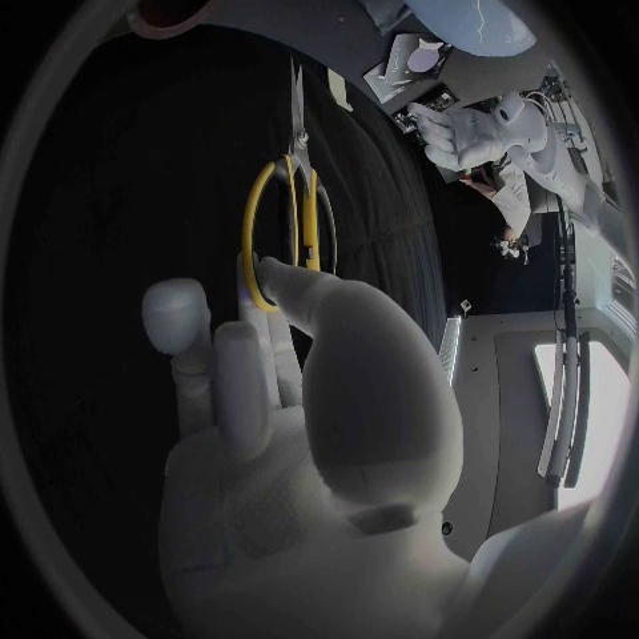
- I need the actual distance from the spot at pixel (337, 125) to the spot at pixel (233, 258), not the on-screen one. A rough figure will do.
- around 813 mm
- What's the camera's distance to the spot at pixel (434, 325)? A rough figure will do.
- around 1809 mm
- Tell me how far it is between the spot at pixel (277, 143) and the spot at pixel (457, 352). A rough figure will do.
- around 2479 mm
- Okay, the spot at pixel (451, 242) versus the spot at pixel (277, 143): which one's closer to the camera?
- the spot at pixel (277, 143)
